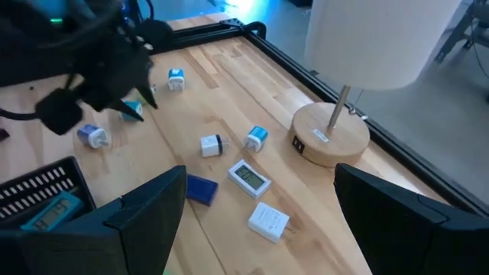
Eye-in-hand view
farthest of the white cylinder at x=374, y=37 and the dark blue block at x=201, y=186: dark blue block
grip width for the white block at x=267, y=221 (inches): 2
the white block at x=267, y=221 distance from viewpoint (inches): 13
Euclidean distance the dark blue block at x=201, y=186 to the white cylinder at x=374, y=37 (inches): 11
